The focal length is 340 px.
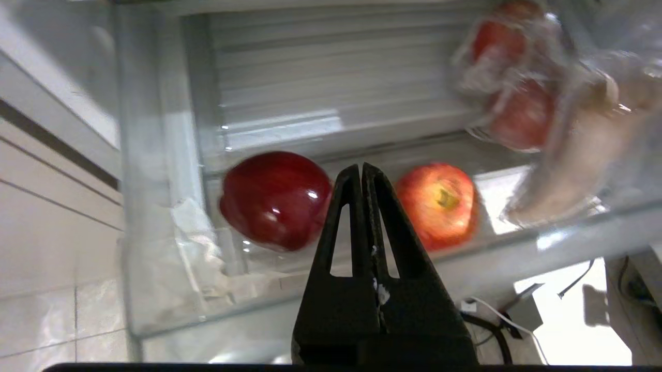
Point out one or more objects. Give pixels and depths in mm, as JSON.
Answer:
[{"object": "dark red apple", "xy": [273, 199], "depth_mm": 244}, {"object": "yellow-red apple", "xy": [439, 202], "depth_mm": 259}]

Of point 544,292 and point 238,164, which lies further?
point 544,292

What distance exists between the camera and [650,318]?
122.1cm

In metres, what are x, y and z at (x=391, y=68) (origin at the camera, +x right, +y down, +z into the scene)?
(0.068, -0.130, 0.369)

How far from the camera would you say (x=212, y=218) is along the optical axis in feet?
0.890

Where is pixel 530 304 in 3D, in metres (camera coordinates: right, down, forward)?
(0.717, 0.411, 1.182)

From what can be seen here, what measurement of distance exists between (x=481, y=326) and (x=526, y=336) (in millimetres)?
166

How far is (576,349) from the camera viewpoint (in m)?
1.148

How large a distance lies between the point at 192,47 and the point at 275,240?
20.1cm

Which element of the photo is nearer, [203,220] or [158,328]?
[158,328]

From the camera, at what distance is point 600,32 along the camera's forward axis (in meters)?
0.335

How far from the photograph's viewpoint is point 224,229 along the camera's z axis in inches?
10.85

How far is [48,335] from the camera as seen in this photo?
96.0 cm

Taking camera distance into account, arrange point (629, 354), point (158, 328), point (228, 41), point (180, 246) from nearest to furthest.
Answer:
point (158, 328), point (180, 246), point (228, 41), point (629, 354)

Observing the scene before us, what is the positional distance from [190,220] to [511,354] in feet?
4.067

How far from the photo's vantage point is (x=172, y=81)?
27.8 cm

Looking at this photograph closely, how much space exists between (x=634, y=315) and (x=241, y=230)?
1587mm

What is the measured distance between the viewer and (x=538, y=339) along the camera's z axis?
1.141 m
